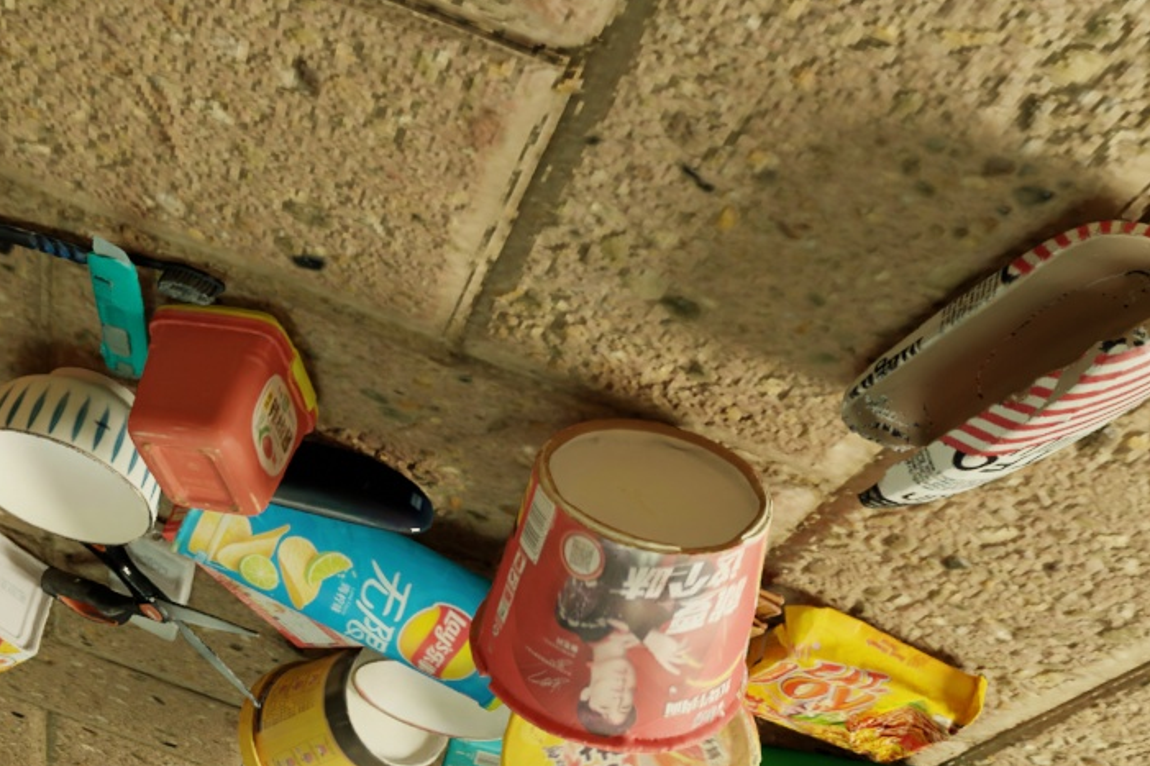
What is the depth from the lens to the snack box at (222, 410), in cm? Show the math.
Edge pixels: (222, 305), (222, 513)
True size across the line of sight ≈ 10.5 cm
Size in the image = 513 - 305 = 208 px
Focal length ≈ 1510 px
Depth = focal length · true size / size in the image = 1510 · 10.5 / 208 = 76.2 cm
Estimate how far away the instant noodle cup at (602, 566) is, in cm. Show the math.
Edge pixels: (619, 420), (619, 750)
True size across the line of sight ≈ 15.5 cm
Size in the image = 750 - 420 = 330 px
Depth = focal length · true size / size in the image = 1510 · 15.5 / 330 = 70.9 cm
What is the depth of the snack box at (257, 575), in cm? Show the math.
Edge pixels: (190, 511), (358, 644)
True size across the line of sight ≈ 13.8 cm
Size in the image = √((358 - 190)² + (644 - 511)²) = 214 px
Depth = focal length · true size / size in the image = 1510 · 13.8 / 214 = 97.4 cm
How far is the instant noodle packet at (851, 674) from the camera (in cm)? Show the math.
Edge pixels: (752, 641), (970, 723)
True size across the line of sight ≈ 13.3 cm
Size in the image = √((970 - 752)² + (723 - 641)²) = 233 px
Depth = focal length · true size / size in the image = 1510 · 13.3 / 233 = 86.2 cm
